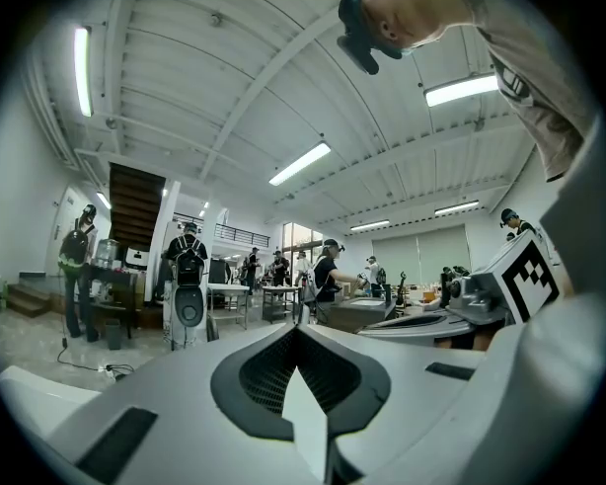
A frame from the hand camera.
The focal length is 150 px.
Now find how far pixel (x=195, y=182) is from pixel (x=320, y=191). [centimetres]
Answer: The distance is about 241.8 cm.
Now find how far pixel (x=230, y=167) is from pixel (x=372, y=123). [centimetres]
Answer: The distance is about 240.8 cm.
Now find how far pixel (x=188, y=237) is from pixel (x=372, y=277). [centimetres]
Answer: The distance is about 429.5 cm.
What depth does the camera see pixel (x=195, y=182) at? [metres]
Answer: Looks like 2.347 m.
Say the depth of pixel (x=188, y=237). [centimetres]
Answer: It's 153.7 cm away.
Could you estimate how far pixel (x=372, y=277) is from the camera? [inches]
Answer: About 156.4 in from the camera.
